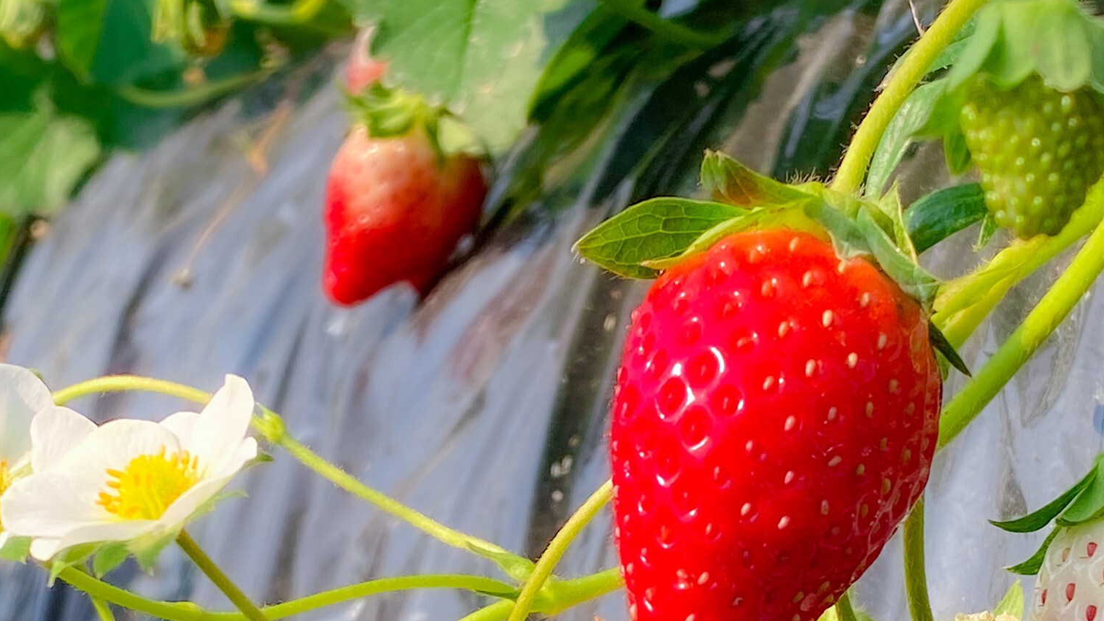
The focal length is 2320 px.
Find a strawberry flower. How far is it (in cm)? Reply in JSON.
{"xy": [128, 475], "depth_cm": 24.6}
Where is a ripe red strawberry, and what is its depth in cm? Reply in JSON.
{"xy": [763, 447], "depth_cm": 22.3}
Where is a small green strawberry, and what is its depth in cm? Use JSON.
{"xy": [1037, 109], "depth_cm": 22.2}
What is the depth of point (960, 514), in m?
0.319
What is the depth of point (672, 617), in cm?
22.8
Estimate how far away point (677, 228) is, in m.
0.238
